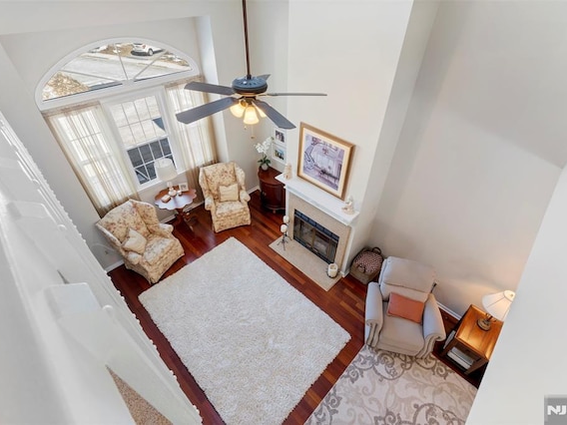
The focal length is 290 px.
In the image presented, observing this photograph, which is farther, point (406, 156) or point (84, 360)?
point (406, 156)

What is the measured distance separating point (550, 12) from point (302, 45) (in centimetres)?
206

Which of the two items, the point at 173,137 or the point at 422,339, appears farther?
the point at 173,137

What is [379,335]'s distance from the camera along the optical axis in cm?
346

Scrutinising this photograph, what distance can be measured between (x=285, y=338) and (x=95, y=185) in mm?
3377

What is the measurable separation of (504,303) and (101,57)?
17.6 feet

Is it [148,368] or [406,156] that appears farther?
[406,156]

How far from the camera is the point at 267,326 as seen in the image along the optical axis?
3.87m

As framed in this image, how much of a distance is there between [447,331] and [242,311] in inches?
110

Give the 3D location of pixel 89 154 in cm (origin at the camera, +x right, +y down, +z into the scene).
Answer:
(-258, -78, 393)

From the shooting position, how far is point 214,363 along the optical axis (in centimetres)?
354

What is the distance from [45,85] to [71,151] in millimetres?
780

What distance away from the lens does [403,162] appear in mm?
3508

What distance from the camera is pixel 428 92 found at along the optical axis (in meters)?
2.95

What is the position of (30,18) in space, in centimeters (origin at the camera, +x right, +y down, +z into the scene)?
(-235, -180, 275)

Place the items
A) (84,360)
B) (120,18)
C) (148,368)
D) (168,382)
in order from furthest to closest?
(120,18) > (168,382) > (148,368) > (84,360)

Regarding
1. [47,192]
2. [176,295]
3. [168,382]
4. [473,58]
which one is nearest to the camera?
[168,382]

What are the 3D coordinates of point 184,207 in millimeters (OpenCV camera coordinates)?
(-1644, -91, 4861)

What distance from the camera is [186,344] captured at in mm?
3698

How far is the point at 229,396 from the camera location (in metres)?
3.28

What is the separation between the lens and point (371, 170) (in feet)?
10.8

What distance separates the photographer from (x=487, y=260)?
10.9 ft

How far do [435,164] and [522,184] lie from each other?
81 cm
